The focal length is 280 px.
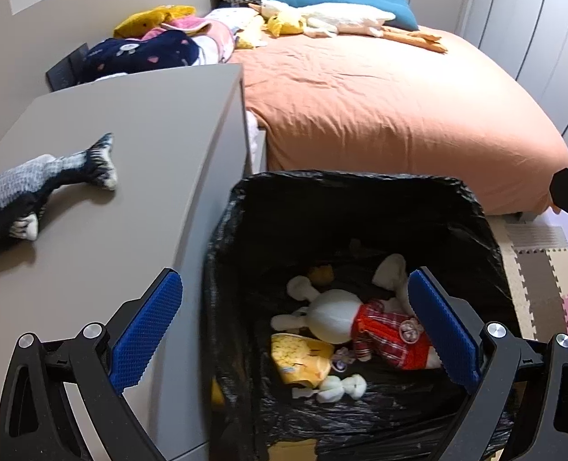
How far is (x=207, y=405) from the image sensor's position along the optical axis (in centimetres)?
25.2

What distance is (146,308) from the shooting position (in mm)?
84

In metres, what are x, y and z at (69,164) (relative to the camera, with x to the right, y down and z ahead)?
(-0.207, -0.056, 0.202)

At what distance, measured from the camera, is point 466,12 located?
1.854 metres

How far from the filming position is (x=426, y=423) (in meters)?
0.321

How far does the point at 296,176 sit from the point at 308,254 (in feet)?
0.543

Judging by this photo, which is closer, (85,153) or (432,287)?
(432,287)

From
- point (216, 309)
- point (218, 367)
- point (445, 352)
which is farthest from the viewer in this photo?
point (216, 309)

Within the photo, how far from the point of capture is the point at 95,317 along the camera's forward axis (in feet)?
0.533

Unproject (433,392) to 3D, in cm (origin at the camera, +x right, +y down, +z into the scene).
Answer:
(23.4, 27.1, 34.6)

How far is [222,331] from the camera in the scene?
0.240 metres

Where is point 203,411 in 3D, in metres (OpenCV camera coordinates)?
(-0.085, 0.190, 0.236)

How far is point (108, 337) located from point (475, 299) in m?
0.392

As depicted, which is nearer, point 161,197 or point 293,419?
point 161,197

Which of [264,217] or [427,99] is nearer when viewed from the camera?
[264,217]

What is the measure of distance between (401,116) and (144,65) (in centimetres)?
76.4

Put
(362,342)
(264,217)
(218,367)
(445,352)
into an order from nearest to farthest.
(445,352) < (218,367) < (264,217) < (362,342)

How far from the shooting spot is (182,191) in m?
0.227

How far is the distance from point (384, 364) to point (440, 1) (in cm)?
340.1

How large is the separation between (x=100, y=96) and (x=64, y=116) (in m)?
0.072

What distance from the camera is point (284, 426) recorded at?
1.163ft

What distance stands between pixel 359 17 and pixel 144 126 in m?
1.478

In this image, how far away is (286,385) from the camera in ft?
1.265
